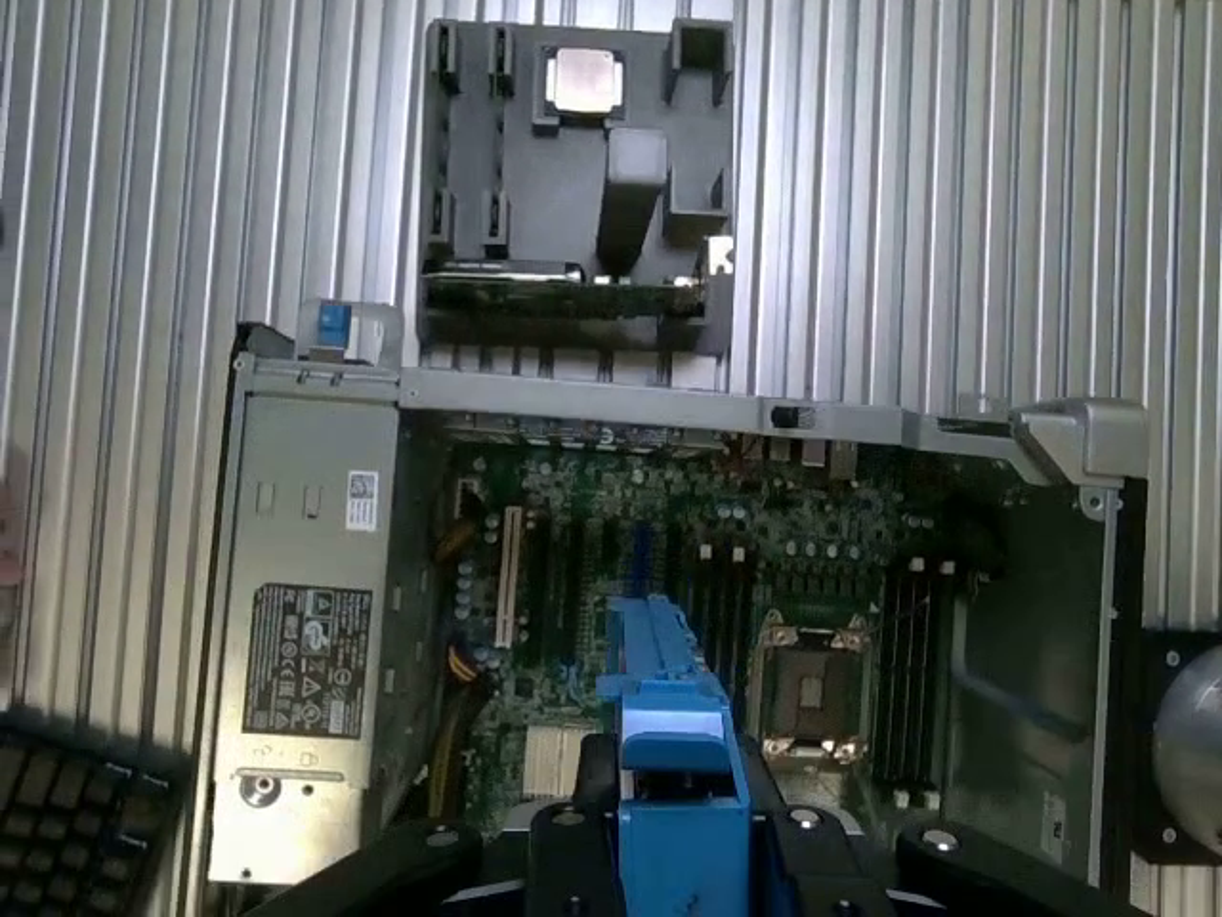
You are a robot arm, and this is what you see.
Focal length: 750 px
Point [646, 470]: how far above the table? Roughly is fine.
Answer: about 17 mm
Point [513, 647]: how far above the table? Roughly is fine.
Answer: about 20 mm
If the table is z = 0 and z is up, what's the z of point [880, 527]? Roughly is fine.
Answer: about 19 mm
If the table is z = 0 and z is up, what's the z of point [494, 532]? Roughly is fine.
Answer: about 26 mm
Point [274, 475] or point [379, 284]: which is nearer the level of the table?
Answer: point [379, 284]
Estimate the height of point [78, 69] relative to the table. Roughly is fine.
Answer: about 0 mm
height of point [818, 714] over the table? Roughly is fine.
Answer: about 19 mm
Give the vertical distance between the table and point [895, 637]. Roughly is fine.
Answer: about 19 mm
